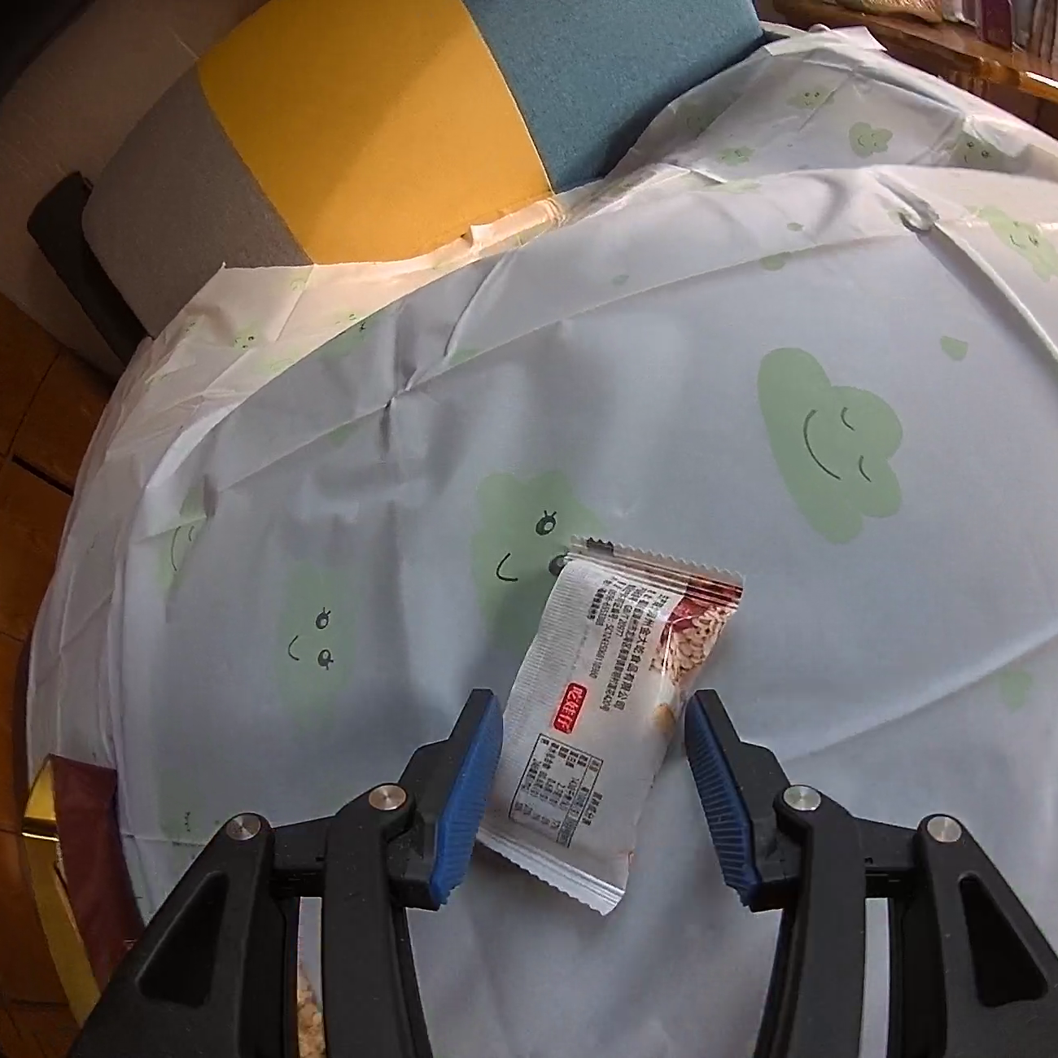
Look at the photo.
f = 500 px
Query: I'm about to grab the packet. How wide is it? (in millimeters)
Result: About 42 mm
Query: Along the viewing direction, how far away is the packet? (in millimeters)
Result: About 119 mm
